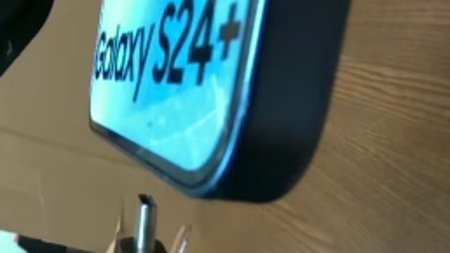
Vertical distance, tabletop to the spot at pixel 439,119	0.0 centimeters
